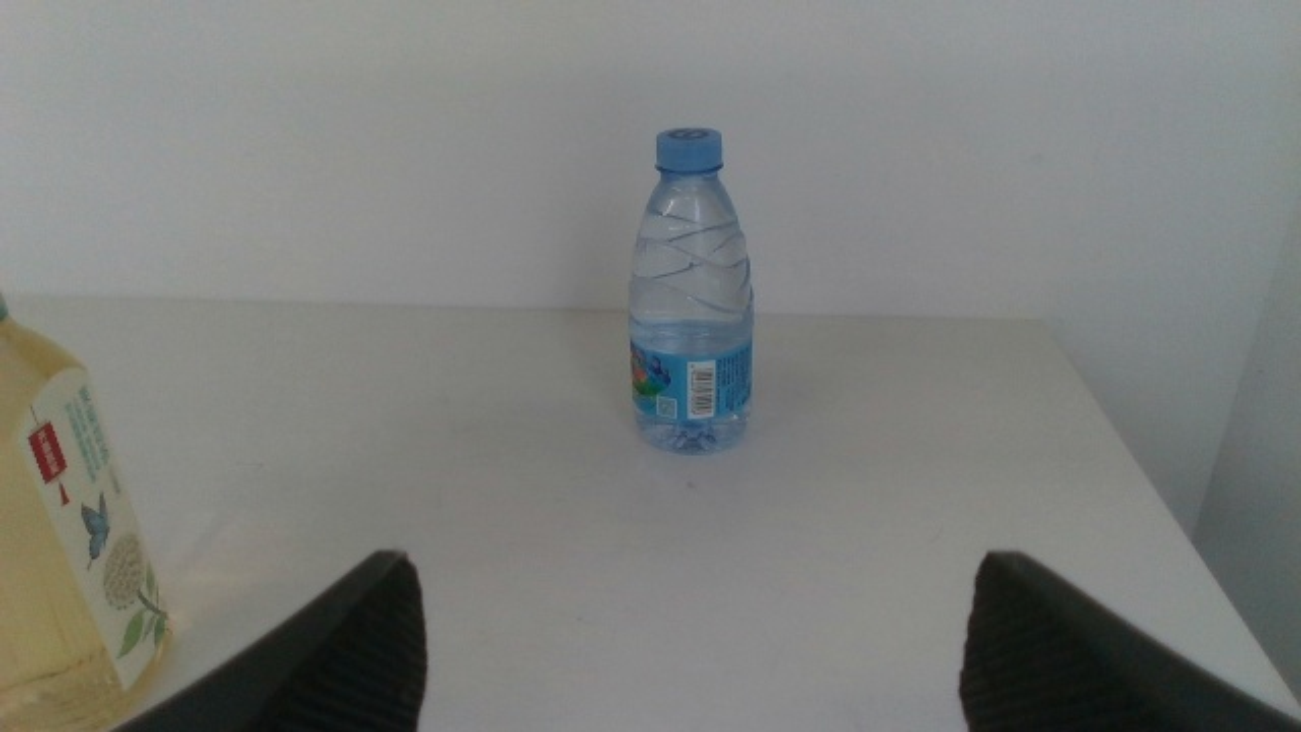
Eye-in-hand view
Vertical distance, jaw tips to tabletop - 191 mm.
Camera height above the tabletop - 274 mm.
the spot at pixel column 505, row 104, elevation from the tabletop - 144 mm.
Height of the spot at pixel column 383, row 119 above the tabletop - 132 mm.
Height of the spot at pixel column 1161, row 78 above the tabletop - 166 mm.
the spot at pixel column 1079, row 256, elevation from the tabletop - 49 mm.
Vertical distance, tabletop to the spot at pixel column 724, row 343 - 66 mm.
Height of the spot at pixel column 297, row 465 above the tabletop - 0 mm.
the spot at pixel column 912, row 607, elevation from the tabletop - 0 mm.
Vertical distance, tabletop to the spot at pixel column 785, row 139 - 124 mm.
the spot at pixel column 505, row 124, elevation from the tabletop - 131 mm.
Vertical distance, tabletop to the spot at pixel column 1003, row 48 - 183 mm.
